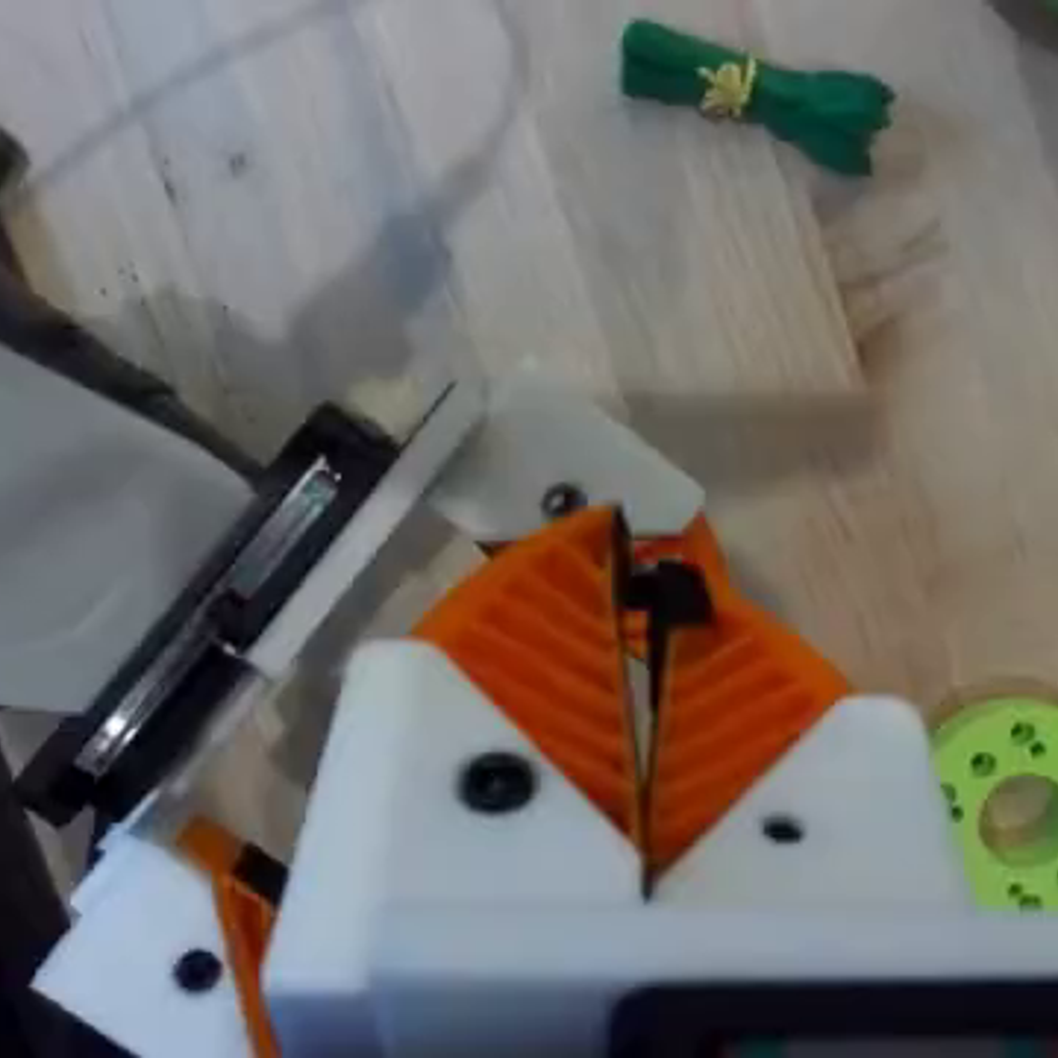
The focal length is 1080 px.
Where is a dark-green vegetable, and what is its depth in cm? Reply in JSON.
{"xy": [756, 92], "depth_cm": 38.4}
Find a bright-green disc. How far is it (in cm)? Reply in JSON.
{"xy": [1030, 800], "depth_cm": 42.7}
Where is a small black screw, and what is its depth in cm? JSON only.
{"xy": [668, 592], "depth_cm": 18.0}
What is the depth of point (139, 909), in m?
0.23
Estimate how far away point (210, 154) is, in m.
0.39
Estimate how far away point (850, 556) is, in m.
0.42
